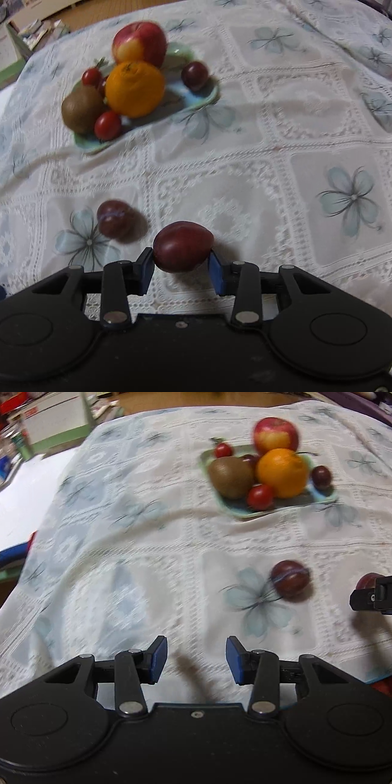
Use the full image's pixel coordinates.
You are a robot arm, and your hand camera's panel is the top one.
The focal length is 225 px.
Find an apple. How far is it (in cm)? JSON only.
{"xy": [139, 42], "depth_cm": 21.7}
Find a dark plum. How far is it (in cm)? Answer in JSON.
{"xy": [194, 75], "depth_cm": 23.4}
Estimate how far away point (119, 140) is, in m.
0.241
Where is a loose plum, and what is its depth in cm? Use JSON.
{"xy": [115, 219], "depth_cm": 19.1}
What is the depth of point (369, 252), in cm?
15.8
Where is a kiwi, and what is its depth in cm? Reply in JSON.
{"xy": [82, 109], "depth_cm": 22.9}
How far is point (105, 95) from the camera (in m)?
0.246
